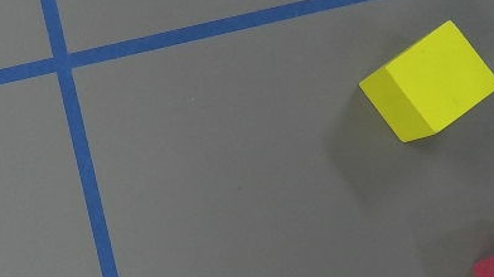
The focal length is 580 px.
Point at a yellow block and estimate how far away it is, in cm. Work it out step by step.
Location: (439, 78)
Edge pixels: (384, 118), (474, 51)
Span in the image = sqrt((474 - 384)^2 + (118 - 51)^2) = 112 px
Actual span ≈ 6.6 cm
Depth = focal length * actual span / span in the image = 580 * 6.6 / 112 = 34.2 cm
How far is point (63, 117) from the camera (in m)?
0.39
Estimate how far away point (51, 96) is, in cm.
38.9
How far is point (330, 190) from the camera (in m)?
0.39
